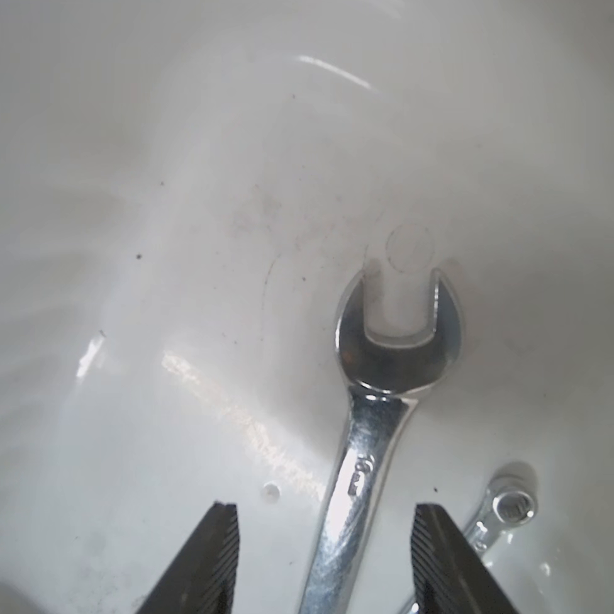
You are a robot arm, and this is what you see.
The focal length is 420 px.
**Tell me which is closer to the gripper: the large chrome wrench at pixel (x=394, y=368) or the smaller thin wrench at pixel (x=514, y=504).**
the large chrome wrench

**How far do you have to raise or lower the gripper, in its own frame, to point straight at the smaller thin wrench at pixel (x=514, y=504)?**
down 0.028 m

